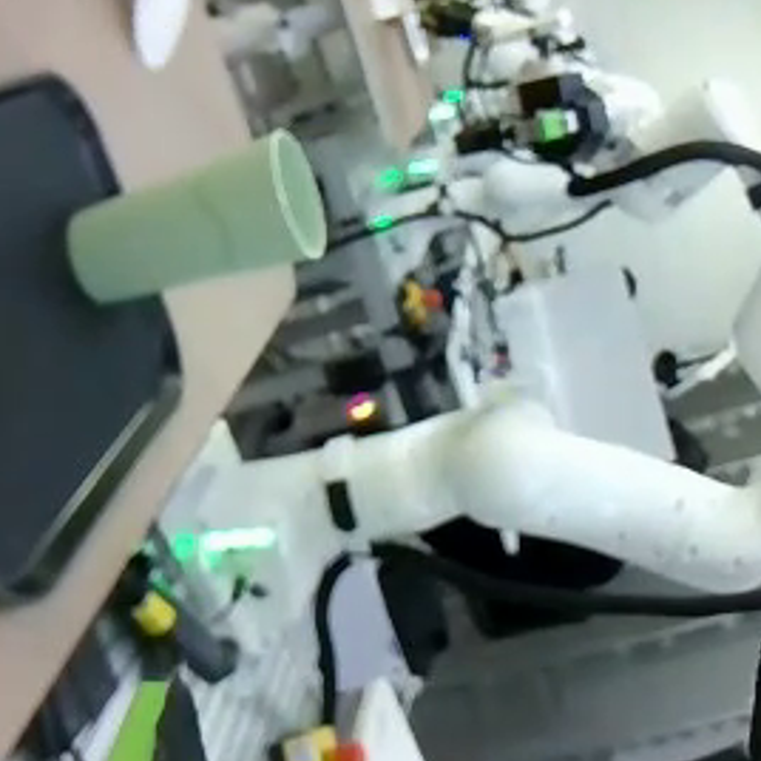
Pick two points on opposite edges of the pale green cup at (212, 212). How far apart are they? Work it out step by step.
Actual size ≈ 17.6 cm
Edge pixels: (66, 245), (315, 190)
Size in pixels = √((315 - 66)² + (245 - 190)²) = 255 px
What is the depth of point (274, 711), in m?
1.154
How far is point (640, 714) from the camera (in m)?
3.761
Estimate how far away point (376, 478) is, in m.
1.056
